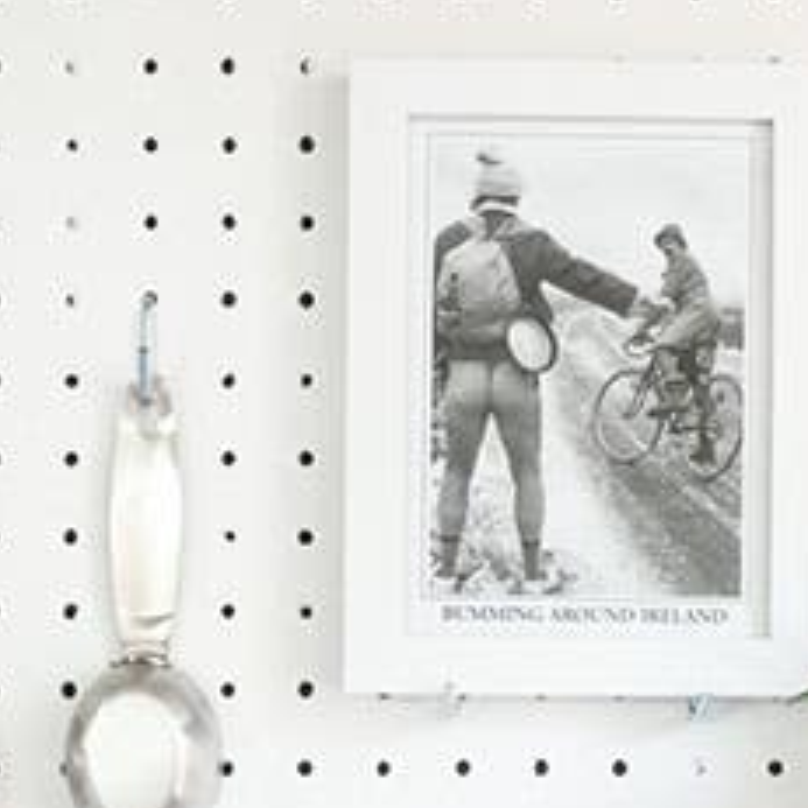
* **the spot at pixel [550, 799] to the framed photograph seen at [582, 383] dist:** 0.14 m
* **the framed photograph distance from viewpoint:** 1.21 m
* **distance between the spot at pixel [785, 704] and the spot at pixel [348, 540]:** 0.16 m
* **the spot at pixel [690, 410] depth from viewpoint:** 1.21 m
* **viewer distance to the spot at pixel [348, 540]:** 1.20 m
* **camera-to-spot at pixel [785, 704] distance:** 1.21 m
